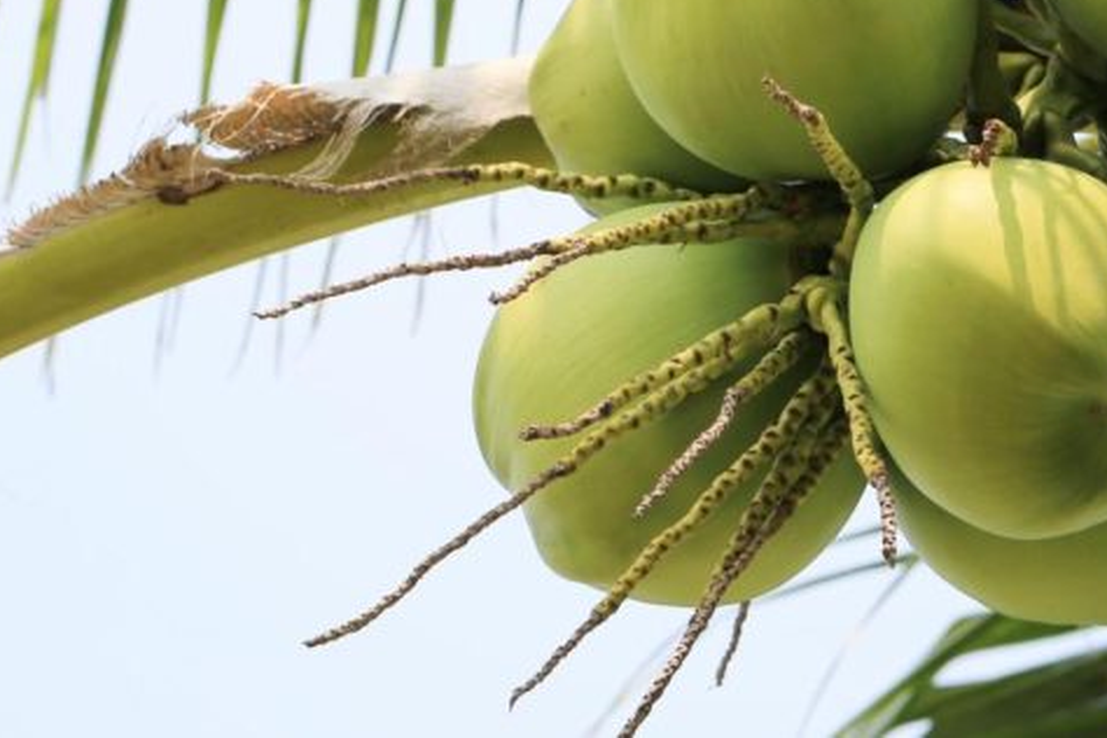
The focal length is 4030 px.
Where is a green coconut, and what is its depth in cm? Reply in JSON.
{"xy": [603, 356], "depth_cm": 197.4}
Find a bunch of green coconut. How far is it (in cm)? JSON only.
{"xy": [1024, 145], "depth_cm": 206.2}
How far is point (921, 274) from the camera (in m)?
1.84
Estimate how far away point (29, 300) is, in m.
2.46
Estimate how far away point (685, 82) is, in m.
1.94
